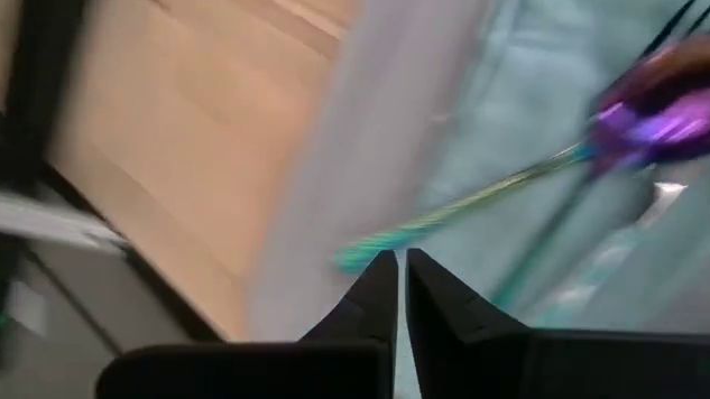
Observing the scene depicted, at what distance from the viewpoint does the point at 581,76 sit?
0.152 meters

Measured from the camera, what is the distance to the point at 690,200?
143 mm

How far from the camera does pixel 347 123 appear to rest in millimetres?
200

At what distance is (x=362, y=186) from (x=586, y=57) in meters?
0.119

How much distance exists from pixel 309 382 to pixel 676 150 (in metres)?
0.170

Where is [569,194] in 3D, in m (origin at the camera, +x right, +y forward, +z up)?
(0.097, 0.162, 0.002)

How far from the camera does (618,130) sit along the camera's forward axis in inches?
5.72

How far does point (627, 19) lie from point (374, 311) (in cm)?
16.2

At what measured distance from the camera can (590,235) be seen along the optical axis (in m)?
0.158

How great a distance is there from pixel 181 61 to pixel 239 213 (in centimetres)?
11.6

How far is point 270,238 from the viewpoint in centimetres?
24.1

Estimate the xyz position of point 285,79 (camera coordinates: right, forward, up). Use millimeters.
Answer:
(-42, 222, 73)

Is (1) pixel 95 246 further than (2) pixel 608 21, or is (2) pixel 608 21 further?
(1) pixel 95 246

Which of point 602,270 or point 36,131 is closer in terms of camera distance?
point 602,270

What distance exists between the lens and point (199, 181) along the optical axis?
10.38 inches

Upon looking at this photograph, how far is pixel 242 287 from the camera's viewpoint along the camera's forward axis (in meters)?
0.252

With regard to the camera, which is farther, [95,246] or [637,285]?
[95,246]
